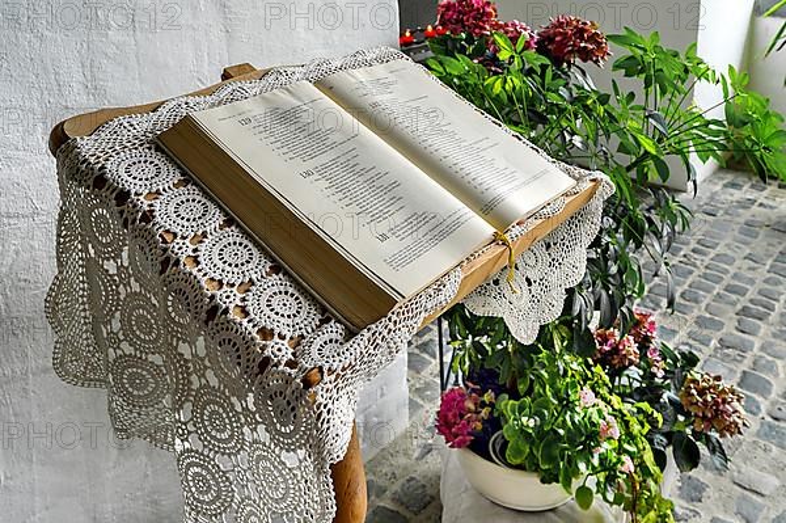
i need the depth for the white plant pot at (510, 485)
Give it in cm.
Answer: roughly 182.6 centimeters
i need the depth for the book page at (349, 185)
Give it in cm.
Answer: roughly 132.8 centimeters
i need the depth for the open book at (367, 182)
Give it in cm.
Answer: roughly 134.0 centimeters
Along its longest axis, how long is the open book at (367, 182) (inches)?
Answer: roughly 17.1 inches
